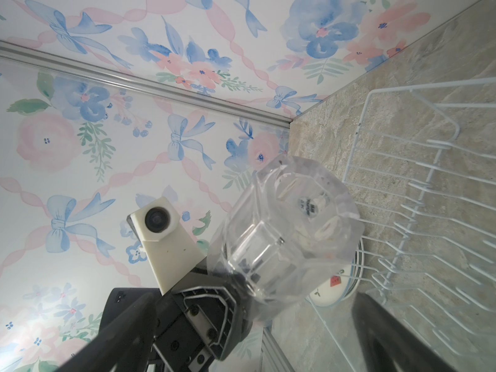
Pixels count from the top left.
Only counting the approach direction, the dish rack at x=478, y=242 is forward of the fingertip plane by 133 mm.
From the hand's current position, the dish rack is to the right.
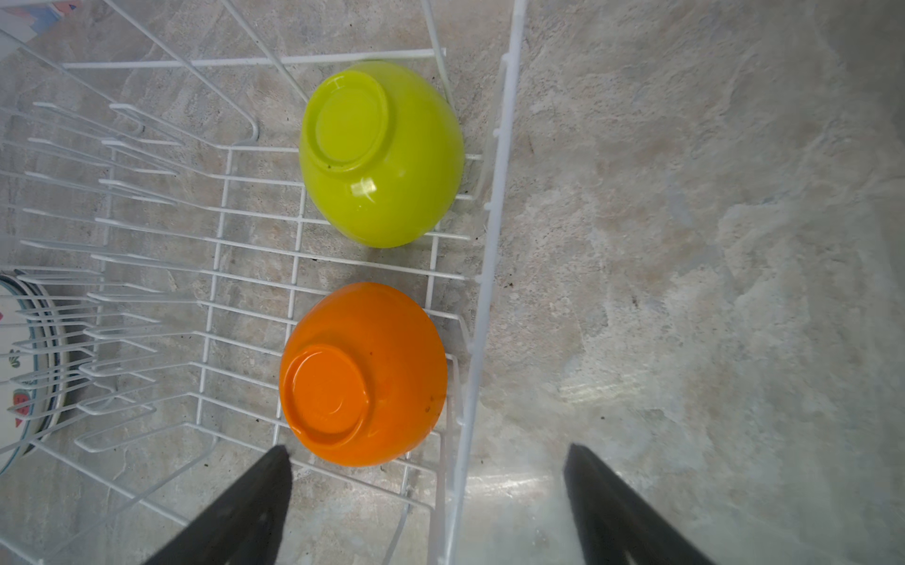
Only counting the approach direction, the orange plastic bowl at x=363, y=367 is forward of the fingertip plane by 74 mm.
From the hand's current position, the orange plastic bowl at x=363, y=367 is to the left.
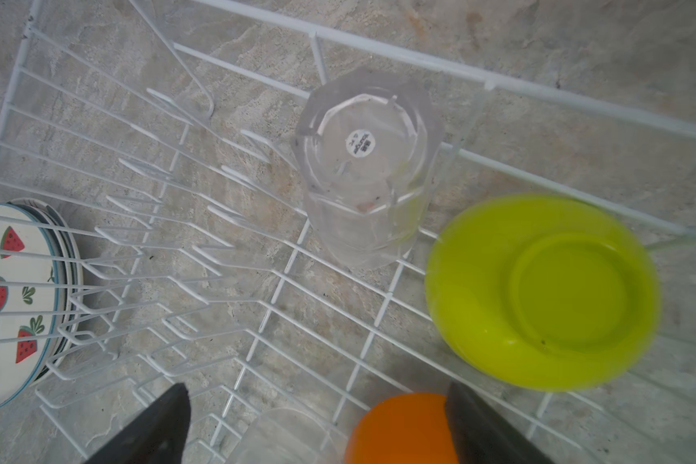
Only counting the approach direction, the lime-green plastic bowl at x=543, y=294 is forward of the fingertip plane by 38 mm.
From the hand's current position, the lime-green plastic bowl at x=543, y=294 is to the right.
